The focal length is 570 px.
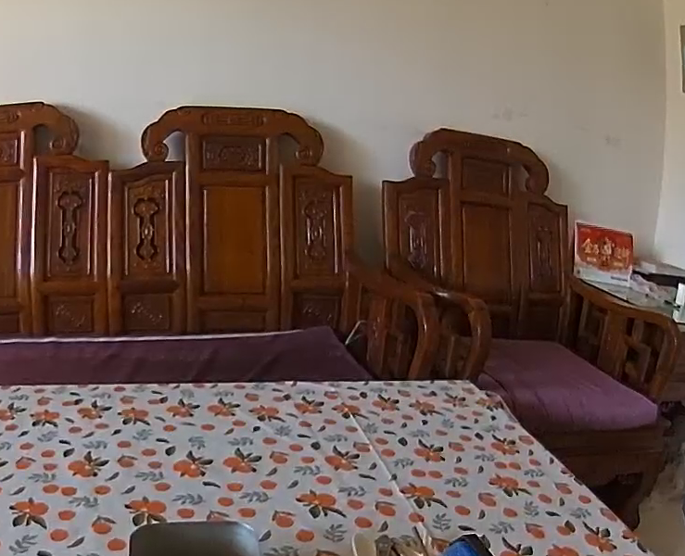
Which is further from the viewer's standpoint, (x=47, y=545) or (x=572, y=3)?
(x=572, y=3)

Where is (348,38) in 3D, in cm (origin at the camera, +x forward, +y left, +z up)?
(168.3, -5.0, 75.1)

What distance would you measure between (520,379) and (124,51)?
1414 mm

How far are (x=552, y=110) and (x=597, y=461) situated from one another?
1.219 meters

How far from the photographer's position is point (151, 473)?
2.162ft

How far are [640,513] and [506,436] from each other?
1.086m

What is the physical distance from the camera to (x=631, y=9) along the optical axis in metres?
1.950

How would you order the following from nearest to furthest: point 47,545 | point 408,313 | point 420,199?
point 47,545 < point 408,313 < point 420,199

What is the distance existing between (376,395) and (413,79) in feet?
3.798

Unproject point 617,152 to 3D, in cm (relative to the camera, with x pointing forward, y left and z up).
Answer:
(203.7, -110.0, 52.6)

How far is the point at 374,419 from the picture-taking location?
2.967 feet

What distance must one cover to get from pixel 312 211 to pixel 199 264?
36.5 centimetres

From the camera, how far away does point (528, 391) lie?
1317 millimetres

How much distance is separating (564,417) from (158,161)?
1.267 m

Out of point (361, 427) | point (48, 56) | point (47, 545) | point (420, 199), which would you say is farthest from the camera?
point (420, 199)

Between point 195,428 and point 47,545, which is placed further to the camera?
point 195,428

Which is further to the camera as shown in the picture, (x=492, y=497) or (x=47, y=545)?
(x=492, y=497)

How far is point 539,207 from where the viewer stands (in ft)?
6.229

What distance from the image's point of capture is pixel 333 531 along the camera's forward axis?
0.597 meters

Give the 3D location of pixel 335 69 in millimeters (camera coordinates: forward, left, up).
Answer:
(1693, -3, 645)

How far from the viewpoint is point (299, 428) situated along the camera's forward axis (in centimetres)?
83.8

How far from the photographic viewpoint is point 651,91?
2.038 meters

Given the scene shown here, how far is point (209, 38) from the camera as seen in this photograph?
1.570m
